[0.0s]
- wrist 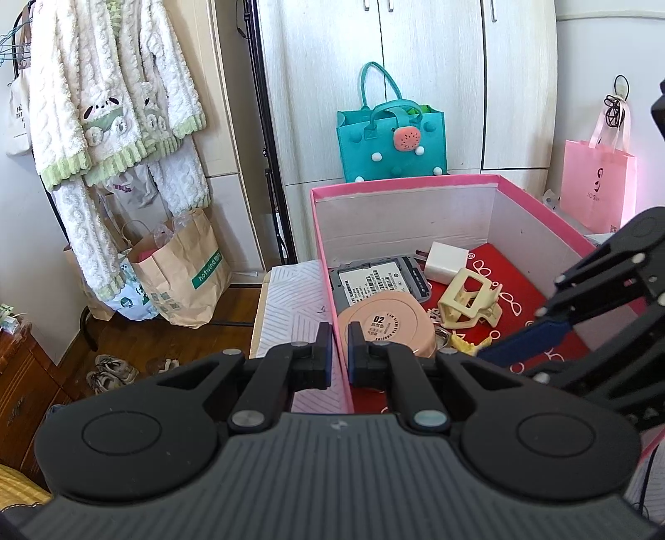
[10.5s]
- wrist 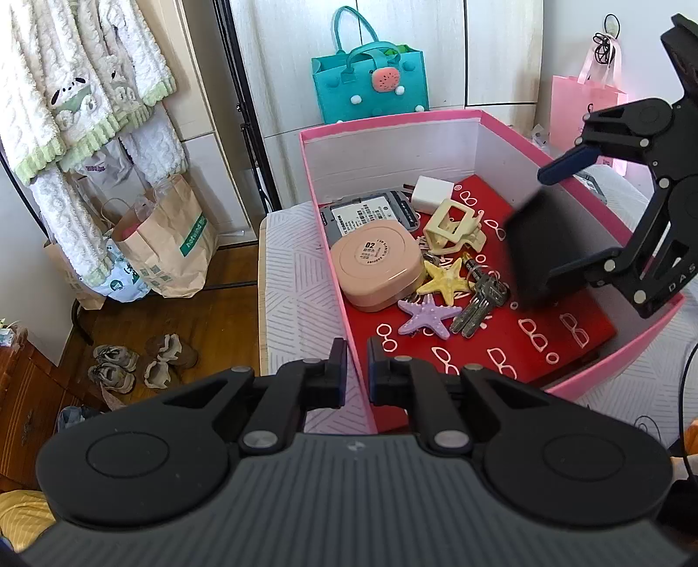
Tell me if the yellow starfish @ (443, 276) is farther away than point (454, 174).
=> No.
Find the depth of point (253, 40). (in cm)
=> 74.8
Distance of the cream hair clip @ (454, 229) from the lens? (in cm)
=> 29.5
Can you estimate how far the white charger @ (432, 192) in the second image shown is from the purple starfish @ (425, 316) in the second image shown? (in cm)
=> 15.4
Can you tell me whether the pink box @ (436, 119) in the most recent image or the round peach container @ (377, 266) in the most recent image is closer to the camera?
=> round peach container
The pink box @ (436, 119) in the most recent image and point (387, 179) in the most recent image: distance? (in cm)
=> 8.9
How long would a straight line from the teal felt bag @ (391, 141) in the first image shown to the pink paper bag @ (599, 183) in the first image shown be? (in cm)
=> 69.6
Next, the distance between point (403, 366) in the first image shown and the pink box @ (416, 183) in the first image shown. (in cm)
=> 24.3
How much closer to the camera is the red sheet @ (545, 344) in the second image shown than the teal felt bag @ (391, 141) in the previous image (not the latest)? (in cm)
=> 57.4
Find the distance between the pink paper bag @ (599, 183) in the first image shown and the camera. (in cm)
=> 70.0
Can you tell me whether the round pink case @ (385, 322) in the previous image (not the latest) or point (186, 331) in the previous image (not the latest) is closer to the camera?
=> round pink case @ (385, 322) in the previous image (not the latest)
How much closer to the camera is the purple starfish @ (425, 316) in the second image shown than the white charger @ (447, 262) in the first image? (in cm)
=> 5.3
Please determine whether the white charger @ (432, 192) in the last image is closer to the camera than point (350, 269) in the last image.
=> No.
